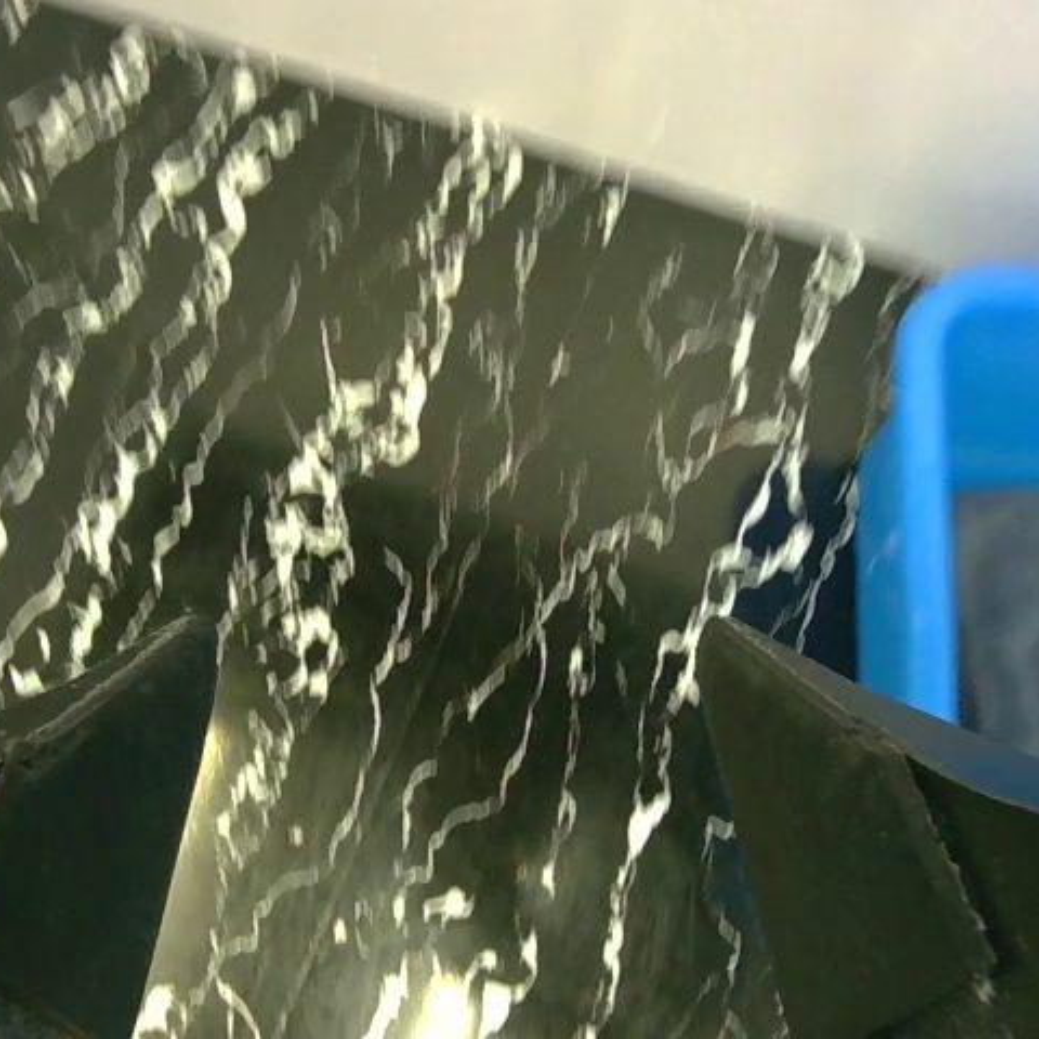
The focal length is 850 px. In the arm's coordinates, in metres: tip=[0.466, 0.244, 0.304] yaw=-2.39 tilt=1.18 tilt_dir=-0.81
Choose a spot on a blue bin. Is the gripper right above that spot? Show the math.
Blue bin: at (1022, 366)
Spot straight below the gripper: (480, 742)
Gap right in the picture ≈ 0.245 m
Gap up in the picture ≈ 0.153 m
Picture right, in the arm's axes = (cos(yaw), sin(yaw)) = (cos(-2.39), sin(-2.39)) = (-0.731, -0.683)
Picture up, in the arm's axes = (-sin(yaw), cos(yaw)) = (0.683, -0.731)
Move = gap right * picture right + gap up * picture up = 0.245 * (-0.731, -0.683) + 0.153 * (0.683, -0.731) = (-0.075, -0.279) m
New position = tip + move = (0.466, 0.244) + (-0.075, -0.279) = (0.391, -0.035) m
Distance to move = sqrt((-0.075)^2 + (-0.279)^2) = 0.289 m
Lined up (within 0.02 m)? 0.289 >= 0.02, so no
